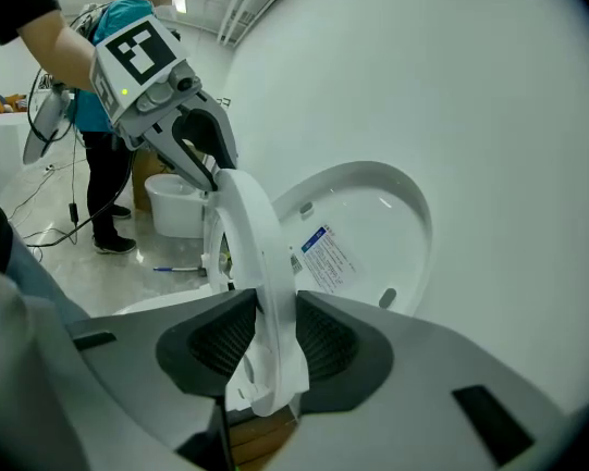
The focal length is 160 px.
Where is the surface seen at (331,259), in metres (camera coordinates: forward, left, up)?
(0.365, -0.082, -0.054)

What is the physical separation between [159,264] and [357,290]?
1162mm

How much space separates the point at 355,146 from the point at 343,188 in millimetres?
138

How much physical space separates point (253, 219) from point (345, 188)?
0.967ft

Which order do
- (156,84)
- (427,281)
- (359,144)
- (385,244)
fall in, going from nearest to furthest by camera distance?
(156,84) → (427,281) → (385,244) → (359,144)

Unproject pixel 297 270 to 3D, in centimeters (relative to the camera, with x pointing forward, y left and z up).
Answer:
(42.1, -0.9, -8.9)

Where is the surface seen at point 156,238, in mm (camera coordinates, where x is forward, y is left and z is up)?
(1007, 1034, -55)

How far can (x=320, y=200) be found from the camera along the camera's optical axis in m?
0.395

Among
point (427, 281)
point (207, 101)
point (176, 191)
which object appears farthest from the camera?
point (176, 191)

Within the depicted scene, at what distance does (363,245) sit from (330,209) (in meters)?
0.111

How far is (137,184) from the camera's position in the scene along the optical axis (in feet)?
3.213

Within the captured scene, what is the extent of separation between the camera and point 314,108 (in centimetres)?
50.2

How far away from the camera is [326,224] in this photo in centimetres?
38.3

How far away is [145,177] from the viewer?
0.978 meters

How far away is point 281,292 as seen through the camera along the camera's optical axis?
0.115 metres

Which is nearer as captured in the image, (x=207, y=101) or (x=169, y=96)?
(x=169, y=96)

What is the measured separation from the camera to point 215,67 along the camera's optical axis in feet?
7.445

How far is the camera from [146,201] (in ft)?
3.544

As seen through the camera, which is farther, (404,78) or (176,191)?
(176,191)

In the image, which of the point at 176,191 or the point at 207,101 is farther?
the point at 176,191

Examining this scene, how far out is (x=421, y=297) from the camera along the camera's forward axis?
224 mm

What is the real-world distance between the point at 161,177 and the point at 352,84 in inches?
52.97

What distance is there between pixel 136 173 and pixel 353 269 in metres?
1.615
